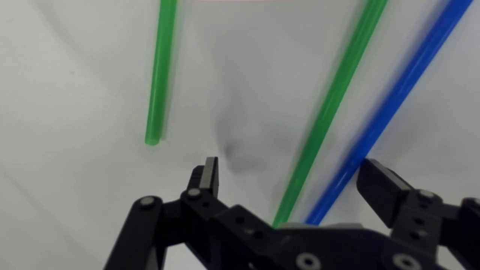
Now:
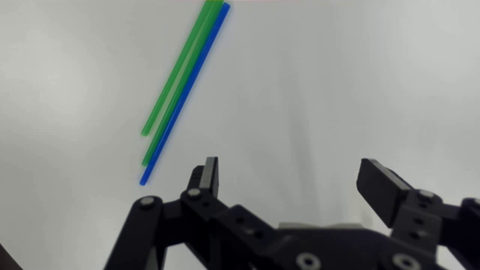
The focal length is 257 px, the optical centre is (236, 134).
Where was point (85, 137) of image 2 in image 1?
[62, 164]
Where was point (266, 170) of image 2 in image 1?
[430, 158]
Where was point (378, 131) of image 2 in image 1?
out of view
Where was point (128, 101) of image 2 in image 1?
[103, 80]
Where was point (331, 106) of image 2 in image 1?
out of view
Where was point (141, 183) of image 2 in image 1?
hidden
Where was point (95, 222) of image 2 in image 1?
out of view
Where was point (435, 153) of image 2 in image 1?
out of view
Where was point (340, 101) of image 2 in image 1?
out of view
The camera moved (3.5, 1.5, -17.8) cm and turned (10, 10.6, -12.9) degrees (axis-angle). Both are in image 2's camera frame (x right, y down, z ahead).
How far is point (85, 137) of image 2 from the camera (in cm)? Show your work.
Match in image 1: (62, 164)
Lens distortion: small
Without the rotation = (62, 164) rotated by (-10, -10.6, 12.9) degrees = (-33, 165)
Shift in x = -33 - 85 = -118 px
Pixels from centre = -33 - 236 = -269 px
Depth = (focal length * move right - pixels from centre * move ahead) / shift = (257 * 3.5 - (-269) * (-17.8)) / (-118) = (899.5 - 4788.2) / (-118) = -3888.7 / (-118) = 33.0 cm
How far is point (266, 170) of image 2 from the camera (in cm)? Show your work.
Match in image 1: (430, 158)
Lens distortion: small
Without the rotation = (430, 158) rotated by (-10, -10.6, 12.9) degrees = (357, 234)
Shift in x = 357 - 266 = 91 px
Pixels from centre = 357 - 236 = 121 px
Depth = (focal length * move right - pixels from centre * move ahead) / shift = (257 * 3.5 - 121 * (-17.8)) / 91 = (899.5 - (-2153.8)) / 91 = 3053.3 / 91 = 33.6 cm
